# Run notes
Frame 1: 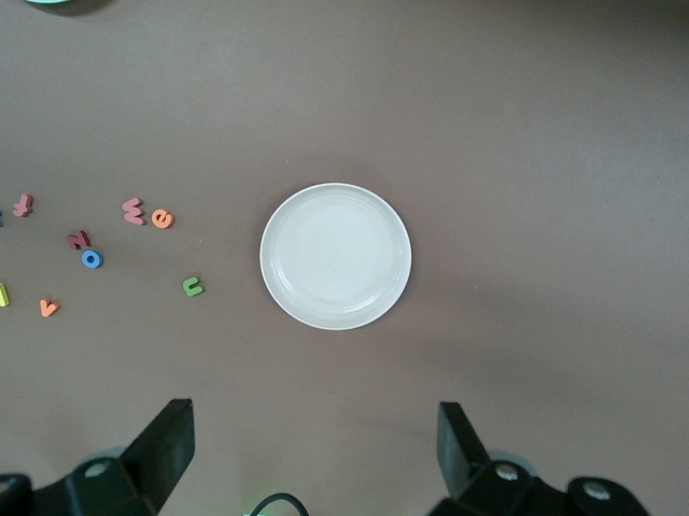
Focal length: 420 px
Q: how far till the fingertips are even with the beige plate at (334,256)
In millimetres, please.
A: 407
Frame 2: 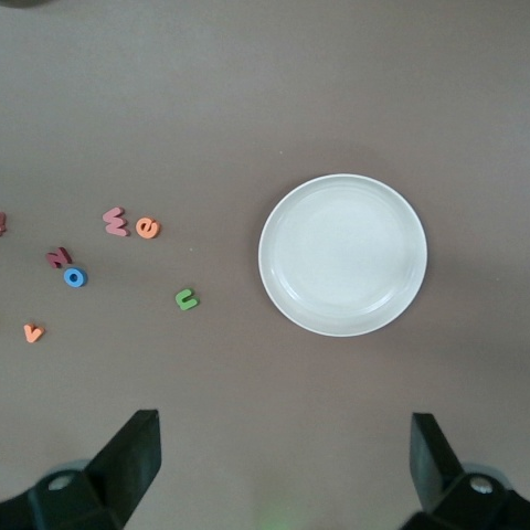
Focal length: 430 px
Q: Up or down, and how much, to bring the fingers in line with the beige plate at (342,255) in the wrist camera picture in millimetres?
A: up by 31
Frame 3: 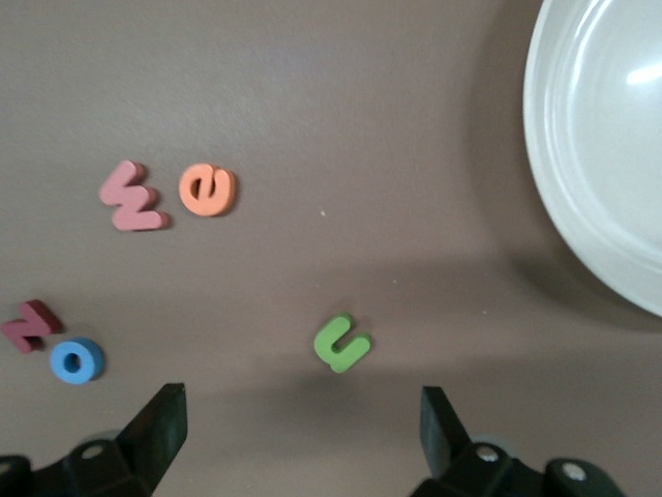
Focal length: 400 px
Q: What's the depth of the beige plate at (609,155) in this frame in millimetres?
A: 176
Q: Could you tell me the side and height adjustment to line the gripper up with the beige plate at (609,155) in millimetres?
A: right by 133; up by 100
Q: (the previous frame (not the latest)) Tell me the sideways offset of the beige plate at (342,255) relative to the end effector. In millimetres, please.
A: right by 45
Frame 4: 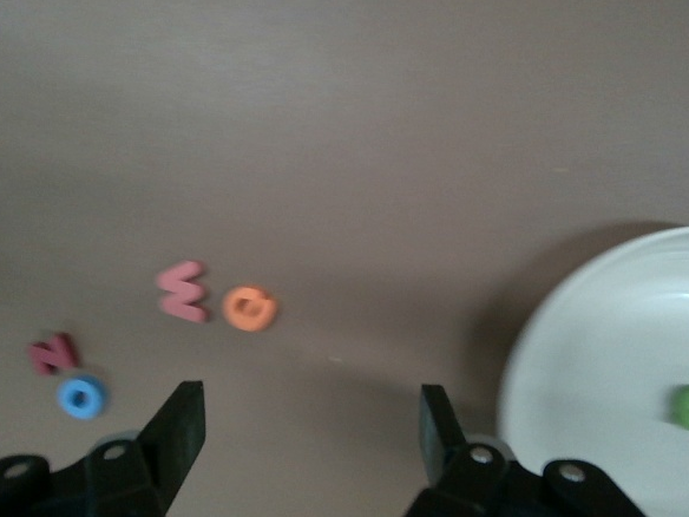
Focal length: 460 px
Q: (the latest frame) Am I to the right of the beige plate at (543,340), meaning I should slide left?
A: no
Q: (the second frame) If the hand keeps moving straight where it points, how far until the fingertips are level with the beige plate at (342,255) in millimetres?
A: 366
